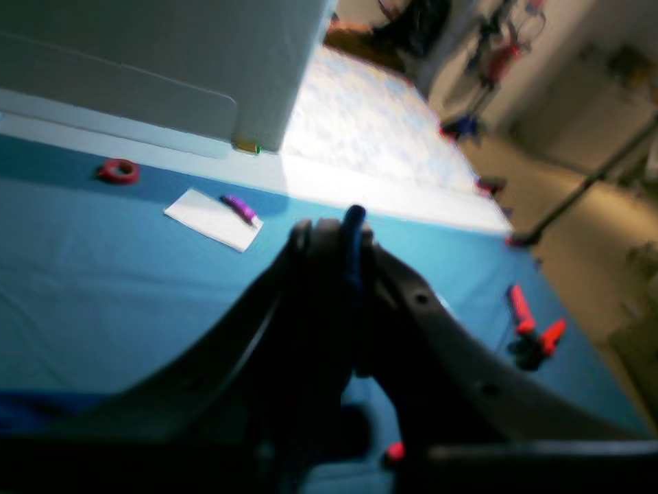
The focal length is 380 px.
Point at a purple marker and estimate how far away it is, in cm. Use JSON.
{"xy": [235, 203], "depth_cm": 63.1}
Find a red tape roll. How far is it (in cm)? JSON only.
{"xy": [119, 170], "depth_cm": 58.2}
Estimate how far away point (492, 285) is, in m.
0.788
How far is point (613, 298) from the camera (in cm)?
227.3
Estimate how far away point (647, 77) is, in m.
3.032
